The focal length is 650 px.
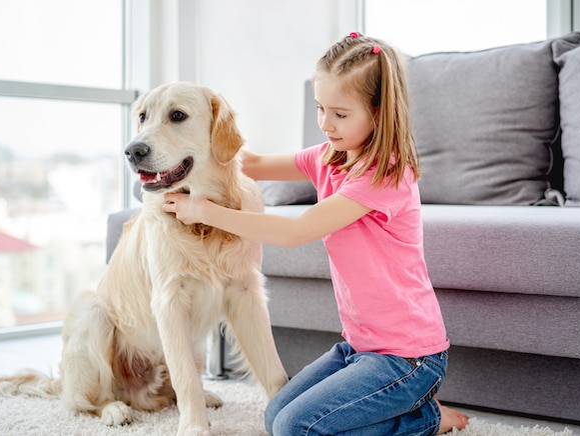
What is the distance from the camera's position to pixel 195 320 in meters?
1.73

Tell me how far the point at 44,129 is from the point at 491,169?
236cm

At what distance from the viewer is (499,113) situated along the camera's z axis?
8.18 ft

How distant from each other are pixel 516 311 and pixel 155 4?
2.88 m

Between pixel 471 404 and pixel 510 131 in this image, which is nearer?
pixel 471 404

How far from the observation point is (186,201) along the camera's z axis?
1633 millimetres

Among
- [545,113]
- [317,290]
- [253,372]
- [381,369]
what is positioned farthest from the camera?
[545,113]

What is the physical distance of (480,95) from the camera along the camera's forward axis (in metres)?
2.53

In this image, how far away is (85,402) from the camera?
1829mm

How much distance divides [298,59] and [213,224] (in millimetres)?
2244

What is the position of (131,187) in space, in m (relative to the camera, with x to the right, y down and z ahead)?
(-0.94, -0.18, 3.87)

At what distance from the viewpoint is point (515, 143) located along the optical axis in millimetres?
2475

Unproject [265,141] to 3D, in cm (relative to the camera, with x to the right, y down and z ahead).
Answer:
(-14, -43, 371)

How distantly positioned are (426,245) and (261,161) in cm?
53

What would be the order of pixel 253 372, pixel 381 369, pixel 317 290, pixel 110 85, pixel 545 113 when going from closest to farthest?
pixel 381 369
pixel 253 372
pixel 317 290
pixel 545 113
pixel 110 85

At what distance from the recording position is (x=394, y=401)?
1501 millimetres

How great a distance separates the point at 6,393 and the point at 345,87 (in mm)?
1416

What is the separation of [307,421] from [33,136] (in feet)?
8.61

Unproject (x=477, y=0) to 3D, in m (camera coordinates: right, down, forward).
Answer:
(0.93, -1.08, 3.25)

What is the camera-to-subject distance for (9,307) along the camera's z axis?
3423 mm

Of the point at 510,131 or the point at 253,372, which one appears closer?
the point at 253,372

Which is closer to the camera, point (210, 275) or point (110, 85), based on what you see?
point (210, 275)

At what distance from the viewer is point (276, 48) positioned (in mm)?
3673
